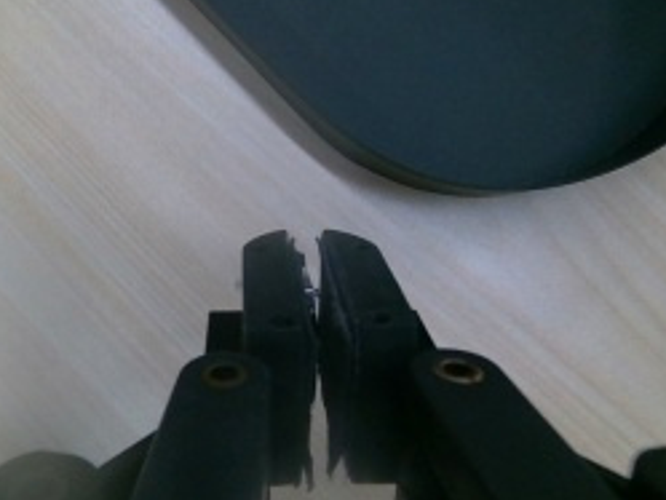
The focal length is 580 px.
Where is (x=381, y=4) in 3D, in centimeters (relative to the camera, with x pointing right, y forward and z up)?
(1.5, 19.6, 8.2)

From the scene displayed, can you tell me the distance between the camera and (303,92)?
0.194 metres

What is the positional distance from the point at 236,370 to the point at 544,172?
15.5 centimetres

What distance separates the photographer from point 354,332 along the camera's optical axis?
8.2cm

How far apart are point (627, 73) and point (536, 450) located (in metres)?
0.176

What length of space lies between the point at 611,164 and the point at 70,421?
0.194 metres

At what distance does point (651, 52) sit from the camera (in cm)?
20.2

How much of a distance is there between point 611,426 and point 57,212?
0.198 meters

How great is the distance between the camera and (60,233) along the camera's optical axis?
190 mm

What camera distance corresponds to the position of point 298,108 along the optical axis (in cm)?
18.9

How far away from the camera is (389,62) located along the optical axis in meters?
0.196

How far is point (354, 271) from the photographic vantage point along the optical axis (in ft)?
0.317

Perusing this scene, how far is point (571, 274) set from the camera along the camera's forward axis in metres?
0.202

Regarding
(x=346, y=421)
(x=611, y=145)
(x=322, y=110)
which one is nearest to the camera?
(x=346, y=421)

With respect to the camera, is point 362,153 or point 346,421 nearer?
point 346,421

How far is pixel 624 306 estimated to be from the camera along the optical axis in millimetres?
203

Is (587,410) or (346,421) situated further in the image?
(587,410)

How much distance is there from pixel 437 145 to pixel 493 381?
0.438ft

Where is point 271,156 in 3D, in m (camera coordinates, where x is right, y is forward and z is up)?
(-0.021, 0.195, 0.032)

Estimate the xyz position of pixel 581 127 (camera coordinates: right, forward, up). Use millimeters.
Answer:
(79, 200, 40)

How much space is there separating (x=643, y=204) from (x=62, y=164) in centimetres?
19.4

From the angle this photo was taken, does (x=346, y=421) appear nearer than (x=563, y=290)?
Yes

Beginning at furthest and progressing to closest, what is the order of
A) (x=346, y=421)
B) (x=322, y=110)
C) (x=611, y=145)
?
(x=611, y=145) > (x=322, y=110) > (x=346, y=421)
